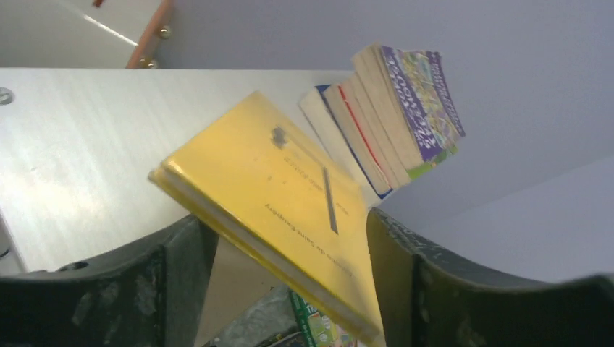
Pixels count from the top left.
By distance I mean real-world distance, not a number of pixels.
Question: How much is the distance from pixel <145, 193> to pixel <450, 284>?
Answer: My estimate is 192 mm.

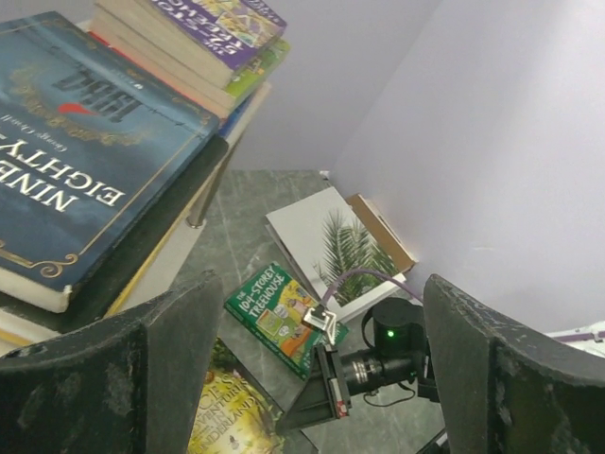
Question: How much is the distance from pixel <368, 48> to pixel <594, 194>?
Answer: My estimate is 550 mm.

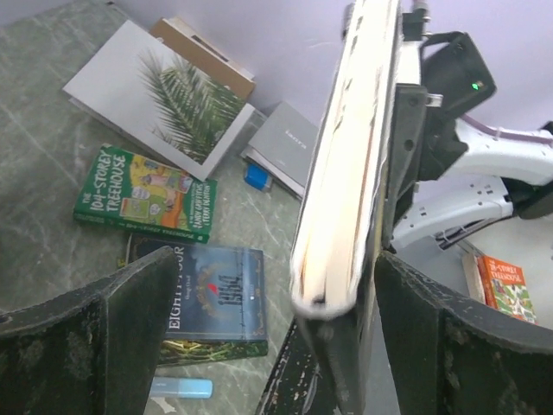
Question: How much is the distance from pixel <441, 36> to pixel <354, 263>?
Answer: My estimate is 350 mm.

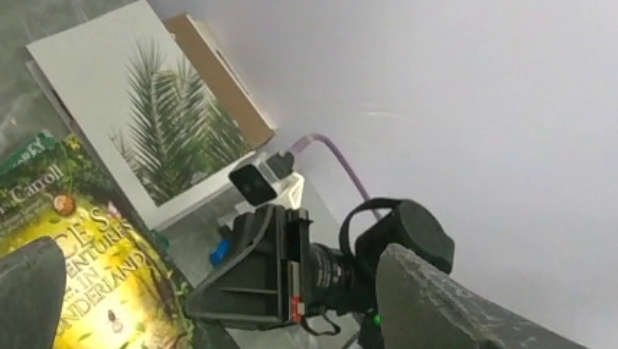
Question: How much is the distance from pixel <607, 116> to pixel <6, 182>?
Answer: My estimate is 665 mm.

